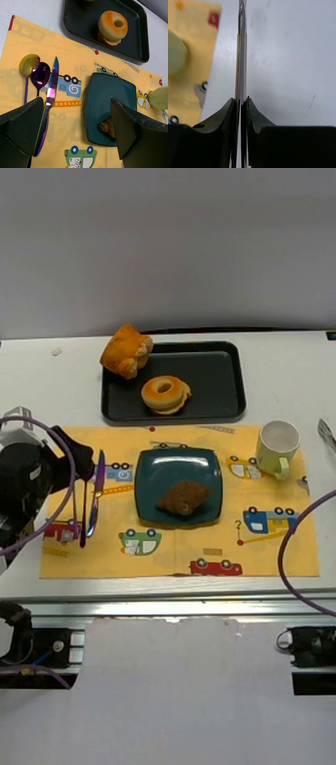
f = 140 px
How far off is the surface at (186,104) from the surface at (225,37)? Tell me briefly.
roughly 142 mm

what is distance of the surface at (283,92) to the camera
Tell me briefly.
About 245 mm.

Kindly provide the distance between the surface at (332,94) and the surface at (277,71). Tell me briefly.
roughly 103 mm

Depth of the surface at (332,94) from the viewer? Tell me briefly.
About 243 mm from the camera.

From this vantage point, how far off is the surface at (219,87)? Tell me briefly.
About 248 mm.

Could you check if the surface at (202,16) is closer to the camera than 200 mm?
No

